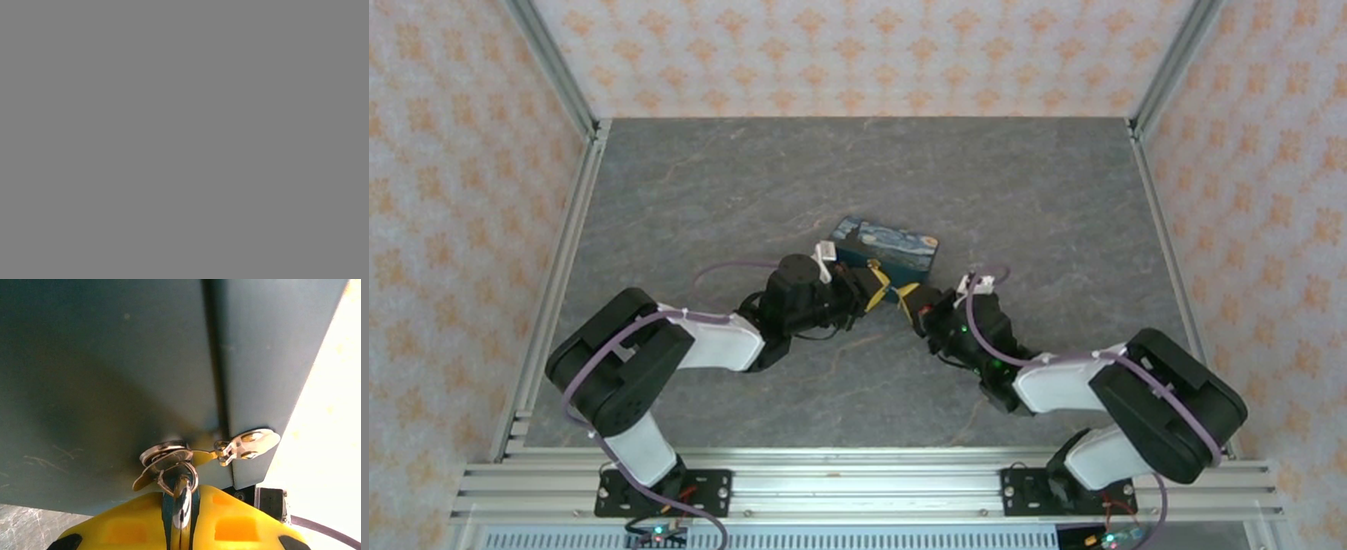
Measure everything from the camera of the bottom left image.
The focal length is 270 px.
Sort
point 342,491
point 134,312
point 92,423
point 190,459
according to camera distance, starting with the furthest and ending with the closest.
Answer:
1. point 342,491
2. point 190,459
3. point 92,423
4. point 134,312

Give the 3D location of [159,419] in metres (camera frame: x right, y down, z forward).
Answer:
(-0.005, 0.001, 0.069)

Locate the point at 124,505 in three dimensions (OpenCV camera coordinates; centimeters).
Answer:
(-1.7, 2.7, 8.0)

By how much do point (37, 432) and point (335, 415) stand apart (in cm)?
66.7

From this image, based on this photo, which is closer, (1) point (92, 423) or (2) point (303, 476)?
(1) point (92, 423)

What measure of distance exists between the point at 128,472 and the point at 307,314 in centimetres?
7.1

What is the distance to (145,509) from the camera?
7.8 cm

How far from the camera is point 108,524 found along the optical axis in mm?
70

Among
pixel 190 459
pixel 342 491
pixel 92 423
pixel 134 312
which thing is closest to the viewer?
pixel 134 312

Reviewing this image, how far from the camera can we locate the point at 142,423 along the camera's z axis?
0.069m

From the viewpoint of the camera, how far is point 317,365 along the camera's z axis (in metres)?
0.628

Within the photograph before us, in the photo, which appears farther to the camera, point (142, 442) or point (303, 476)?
point (303, 476)

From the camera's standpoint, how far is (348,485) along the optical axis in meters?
0.592

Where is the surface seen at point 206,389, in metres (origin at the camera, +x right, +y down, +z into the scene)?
(0.006, -0.006, 0.063)

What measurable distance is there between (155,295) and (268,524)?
0.197ft

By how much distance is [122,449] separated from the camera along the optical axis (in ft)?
0.256

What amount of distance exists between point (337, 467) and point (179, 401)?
2.125 ft

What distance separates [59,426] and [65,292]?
1.38 inches

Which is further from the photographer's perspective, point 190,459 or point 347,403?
point 347,403

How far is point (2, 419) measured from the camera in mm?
55

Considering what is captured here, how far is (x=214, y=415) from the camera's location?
74 mm

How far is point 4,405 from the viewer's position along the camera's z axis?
5.1 centimetres
